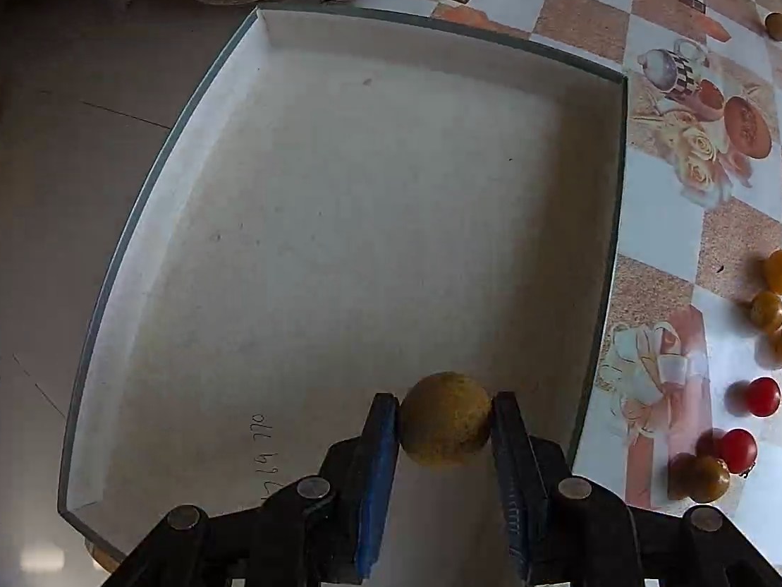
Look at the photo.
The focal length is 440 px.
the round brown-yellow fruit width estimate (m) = 0.024
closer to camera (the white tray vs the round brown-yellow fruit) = round brown-yellow fruit
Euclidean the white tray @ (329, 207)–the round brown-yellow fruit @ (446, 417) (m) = 0.128
